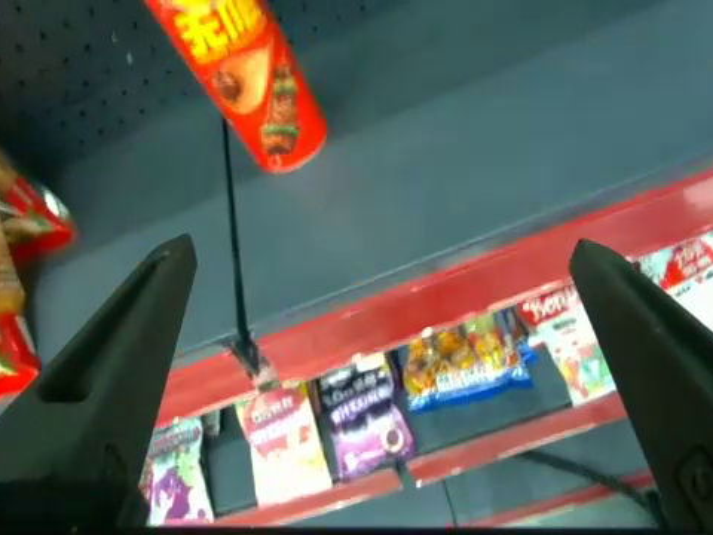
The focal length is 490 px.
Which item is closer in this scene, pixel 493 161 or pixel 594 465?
pixel 493 161

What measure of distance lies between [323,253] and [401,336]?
77 millimetres

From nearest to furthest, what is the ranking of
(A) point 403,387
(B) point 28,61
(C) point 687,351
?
(C) point 687,351 → (B) point 28,61 → (A) point 403,387

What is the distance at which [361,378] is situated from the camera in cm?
70.9

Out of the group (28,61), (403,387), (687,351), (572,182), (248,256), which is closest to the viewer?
(687,351)

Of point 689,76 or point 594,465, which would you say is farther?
point 594,465

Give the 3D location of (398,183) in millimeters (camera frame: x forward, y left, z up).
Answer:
(344, -30, 59)

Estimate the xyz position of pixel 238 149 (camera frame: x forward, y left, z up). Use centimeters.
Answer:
(43.3, 10.5, 10.4)

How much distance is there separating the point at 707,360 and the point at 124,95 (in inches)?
21.07

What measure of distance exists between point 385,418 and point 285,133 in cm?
43.6

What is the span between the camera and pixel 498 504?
93.9cm

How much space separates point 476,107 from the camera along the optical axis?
0.36 meters

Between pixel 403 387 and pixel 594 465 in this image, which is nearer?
pixel 403 387

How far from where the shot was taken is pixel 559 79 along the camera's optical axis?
34.9 cm

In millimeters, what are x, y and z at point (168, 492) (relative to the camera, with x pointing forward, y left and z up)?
(723, 282, -339)

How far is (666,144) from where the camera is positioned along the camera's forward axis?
29.0cm

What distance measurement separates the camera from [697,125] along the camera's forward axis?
0.29m

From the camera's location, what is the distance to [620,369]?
0.11 metres

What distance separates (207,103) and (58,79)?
5.62 inches

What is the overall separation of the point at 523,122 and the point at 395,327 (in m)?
0.17

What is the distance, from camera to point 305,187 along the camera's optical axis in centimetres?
37.5

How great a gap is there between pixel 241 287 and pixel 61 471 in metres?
0.29

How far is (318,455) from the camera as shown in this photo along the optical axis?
0.67 m
